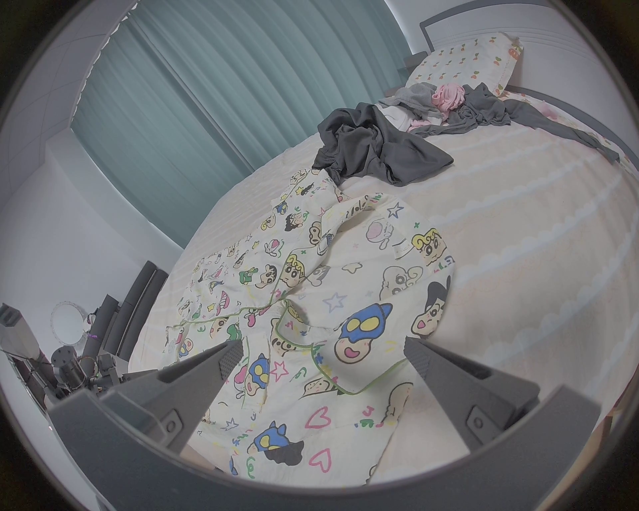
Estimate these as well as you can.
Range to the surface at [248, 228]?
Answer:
46.7 cm.
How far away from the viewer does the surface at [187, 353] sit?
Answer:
26.4 cm.
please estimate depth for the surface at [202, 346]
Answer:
25.1 cm.
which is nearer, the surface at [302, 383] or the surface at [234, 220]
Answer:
The surface at [302, 383].
